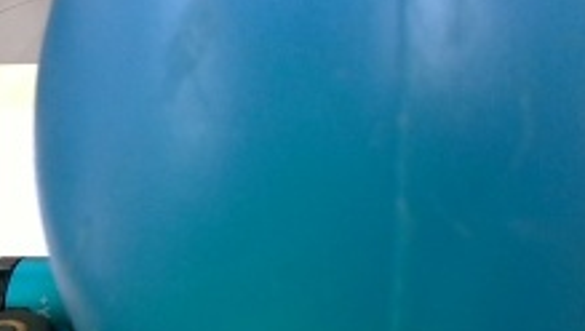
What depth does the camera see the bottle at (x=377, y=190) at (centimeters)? Around 5.1 centimeters.
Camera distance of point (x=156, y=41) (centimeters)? Around 5.4 centimeters.
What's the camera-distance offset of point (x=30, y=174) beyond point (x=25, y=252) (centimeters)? Around 5.3 centimeters.
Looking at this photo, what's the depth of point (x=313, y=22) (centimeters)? Around 5.2 centimeters.
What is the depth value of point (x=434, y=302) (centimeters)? Around 5.2 centimeters.
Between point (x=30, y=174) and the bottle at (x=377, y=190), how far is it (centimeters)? Around 29.3 centimeters.
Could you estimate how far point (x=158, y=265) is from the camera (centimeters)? Around 5.4 centimeters.
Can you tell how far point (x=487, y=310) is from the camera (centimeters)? Around 5.2 centimeters.
